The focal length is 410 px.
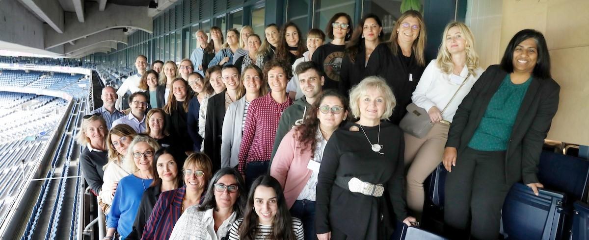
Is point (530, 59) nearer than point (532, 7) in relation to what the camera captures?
Yes

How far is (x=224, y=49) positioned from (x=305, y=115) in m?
3.07

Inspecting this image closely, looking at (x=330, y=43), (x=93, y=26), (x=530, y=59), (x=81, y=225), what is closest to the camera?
(x=530, y=59)

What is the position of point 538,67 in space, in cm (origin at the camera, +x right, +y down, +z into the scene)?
(137, -30, 231)

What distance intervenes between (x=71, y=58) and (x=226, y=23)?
52.9m

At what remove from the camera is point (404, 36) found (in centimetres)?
295

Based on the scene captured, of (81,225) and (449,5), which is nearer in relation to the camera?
(449,5)

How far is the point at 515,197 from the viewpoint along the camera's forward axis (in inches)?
95.7

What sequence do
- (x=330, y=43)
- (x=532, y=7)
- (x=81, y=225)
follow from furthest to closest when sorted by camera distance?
1. (x=81, y=225)
2. (x=330, y=43)
3. (x=532, y=7)

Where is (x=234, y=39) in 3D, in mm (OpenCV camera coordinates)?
(-782, -1044, 5332)

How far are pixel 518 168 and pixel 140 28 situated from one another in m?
18.7

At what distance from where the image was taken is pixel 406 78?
117 inches

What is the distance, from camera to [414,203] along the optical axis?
9.12ft

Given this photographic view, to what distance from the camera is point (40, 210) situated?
11297 mm

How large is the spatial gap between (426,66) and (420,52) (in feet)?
0.38

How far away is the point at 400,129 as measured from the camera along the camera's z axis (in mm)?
2508

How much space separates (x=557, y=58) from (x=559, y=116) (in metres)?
0.38

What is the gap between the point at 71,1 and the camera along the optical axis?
14398 millimetres

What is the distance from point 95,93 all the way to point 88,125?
9.31 meters

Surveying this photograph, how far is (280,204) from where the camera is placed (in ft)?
7.88

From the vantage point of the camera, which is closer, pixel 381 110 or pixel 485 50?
pixel 381 110

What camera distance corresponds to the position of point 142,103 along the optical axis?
4.51 m

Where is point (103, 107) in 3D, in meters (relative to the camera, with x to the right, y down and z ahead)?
(-2.54, -0.17, 5.45)
